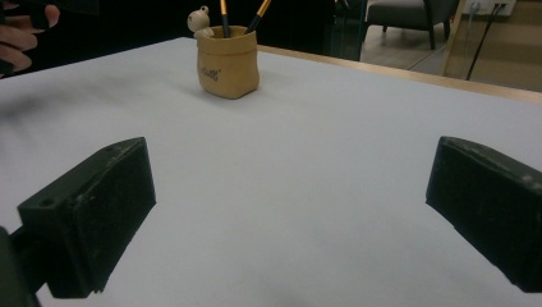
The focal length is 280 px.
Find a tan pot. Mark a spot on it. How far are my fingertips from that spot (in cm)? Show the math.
Where the fingertips would meet: pixel (292, 169), depth ≈ 11.2 cm
Tan pot: pixel (228, 73), depth ≈ 34.6 cm
Forward = object depth − fingertip depth = 34.6 − 11.2 = 23.4 cm
Right of the fingertips ≈ -6.2 cm
Down from the fingertips ≈ -10.6 cm
Distance = √(forward² + right² + down²) = √(23.4² + (-6.2)² + (-10.6)²) = 26.4 cm
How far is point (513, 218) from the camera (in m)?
0.064
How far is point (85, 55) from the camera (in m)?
0.737
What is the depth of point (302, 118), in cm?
31.4
